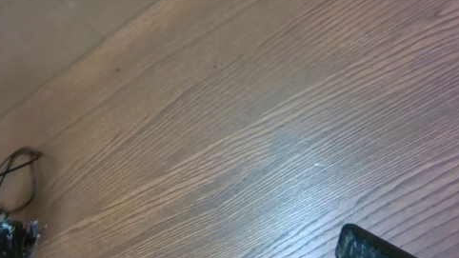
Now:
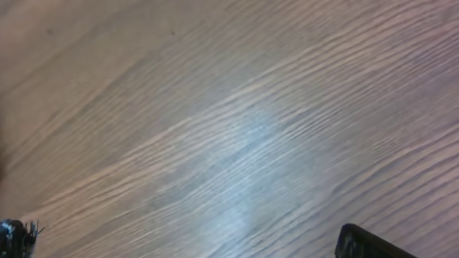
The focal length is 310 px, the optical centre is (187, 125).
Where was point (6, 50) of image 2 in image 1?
[83, 86]
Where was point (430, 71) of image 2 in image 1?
[451, 91]
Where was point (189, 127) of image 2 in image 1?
[226, 144]
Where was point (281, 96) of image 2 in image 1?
[307, 117]
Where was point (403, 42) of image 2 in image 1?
[423, 66]
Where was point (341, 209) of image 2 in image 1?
[364, 219]
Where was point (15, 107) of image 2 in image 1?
[87, 130]
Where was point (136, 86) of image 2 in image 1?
[183, 111]
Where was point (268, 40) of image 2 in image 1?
[296, 69]
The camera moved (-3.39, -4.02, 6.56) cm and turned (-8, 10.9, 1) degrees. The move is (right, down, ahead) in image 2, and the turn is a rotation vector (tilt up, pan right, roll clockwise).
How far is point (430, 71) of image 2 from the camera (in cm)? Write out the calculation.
In image 1: (451, 91)
Lens distortion: small
With the camera's turn undone = (451, 91) rotated by (8, -10.9, -1) degrees = (366, 50)
Parallax in x = 366 - 430 = -64 px
Pixels from centre = 366 - 187 = 179 px
Depth = (focal length · move right - pixels from centre · move ahead) / parallax = (310 · (-3.39) - 179 · 6.56) / (-64) = (-1050.9 - 1174.24) / (-64) = -2225.14 / (-64) = 34.8 cm
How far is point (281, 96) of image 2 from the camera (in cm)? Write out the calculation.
In image 1: (307, 117)
Lens distortion: small
With the camera's turn undone = (307, 117) rotated by (8, -10.9, -1) degrees = (244, 73)
Parallax in x = 244 - 281 = -37 px
Pixels from centre = 244 - 187 = 57 px
Depth = (focal length · move right - pixels from centre · move ahead) / parallax = (310 · (-3.39) - 57 · 6.56) / (-37) = (-1050.9 - 373.92) / (-37) = -1424.82 / (-37) = 38.5 cm
